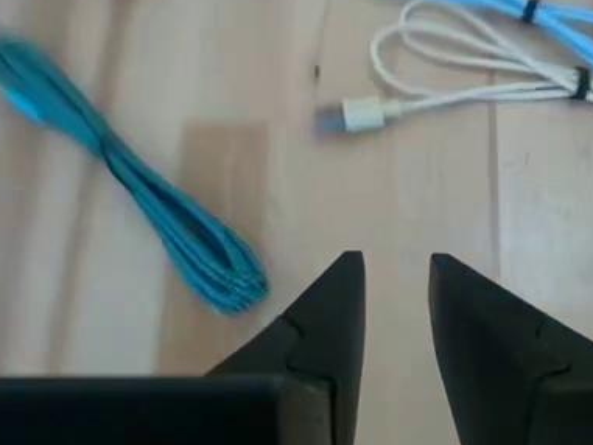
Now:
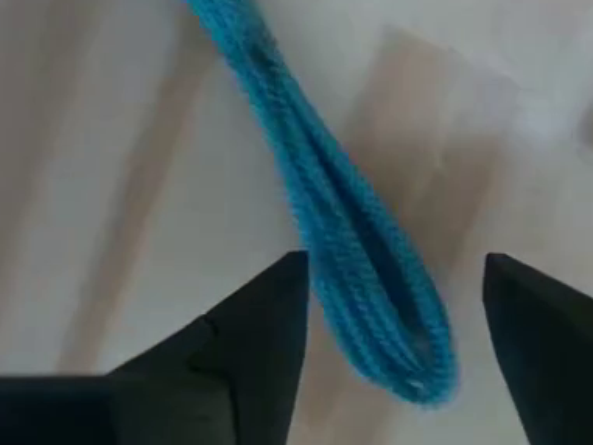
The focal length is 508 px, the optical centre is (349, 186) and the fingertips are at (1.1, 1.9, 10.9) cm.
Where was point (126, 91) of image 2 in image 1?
[59, 200]
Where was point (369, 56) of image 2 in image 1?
[179, 135]
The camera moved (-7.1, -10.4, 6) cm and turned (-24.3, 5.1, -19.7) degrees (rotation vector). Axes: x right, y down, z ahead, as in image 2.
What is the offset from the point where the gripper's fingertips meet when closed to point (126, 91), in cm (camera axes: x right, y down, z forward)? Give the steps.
In image 1: (59, 200)
Lens distortion: small
Corrected for the turn = (59, 200) rotated by (24.3, -5.1, 19.7) degrees = (7, -163)
Parallax in y = -163 - 91 = -254 px
Pixels from centre = -163 - 186 = -349 px
Depth = (focal length × move down - pixels from centre × move ahead) / parallax = (508 × (-10.4) - (-349) × 6) / (-254) = (-5283.2 - (-2094)) / (-254) = -3189.2 / (-254) = 12.6 cm
Right of the camera = (x - centre x) × depth / focal length = (126 - 349) × 12.6 / 508 = -5.5 cm
Down from the camera = (y - centre y) × depth / focal length = (91 - 186) × 12.6 / 508 = -2.4 cm
Offset = (right, down, depth) - fingertips = (-5.5, -2.4, 12.6) - (1.1, 1.9, 10.9) = (-6.6, -4.3, 1.7) cm
Would closing now pinch that exact spot? no
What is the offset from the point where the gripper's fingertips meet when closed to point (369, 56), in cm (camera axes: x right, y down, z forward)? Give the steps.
In image 1: (179, 135)
Lens distortion: small
Corrected for the turn = (179, 135) rotated by (24.3, -5.1, 19.7) degrees = (167, -191)
Parallax in y = -191 - 56 = -247 px
Pixels from centre = -191 - 186 = -377 px
Depth = (focal length × move down - pixels from centre × move ahead) / parallax = (508 × (-10.4) - (-377) × 6) / (-247) = (-5283.2 - (-2262)) / (-247) = -3021.2 / (-247) = 12.2 cm
Right of the camera = (x - centre x) × depth / focal length = (369 - 349) × 12.2 / 508 = 0.5 cm
Down from the camera = (y - centre y) × depth / focal length = (56 - 186) × 12.2 / 508 = -3.1 cm
Offset = (right, down, depth) - fingertips = (0.5, -3.1, 12.2) - (1.1, 1.9, 10.9) = (-0.6, -5.0, 1.3) cm
Would closing now pinch that exact spot? no
